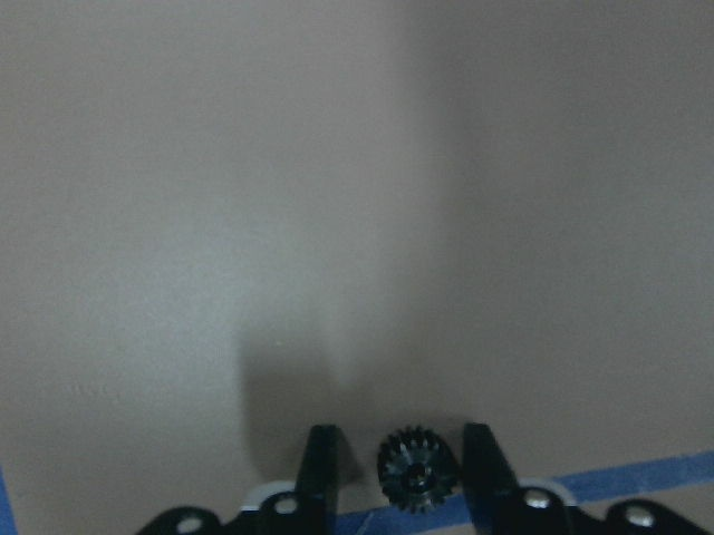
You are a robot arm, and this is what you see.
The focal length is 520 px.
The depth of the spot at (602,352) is 6.2 in.
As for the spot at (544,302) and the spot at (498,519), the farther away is the spot at (544,302).
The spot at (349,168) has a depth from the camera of 5.8 in.
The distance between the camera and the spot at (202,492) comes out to 6.1 in.
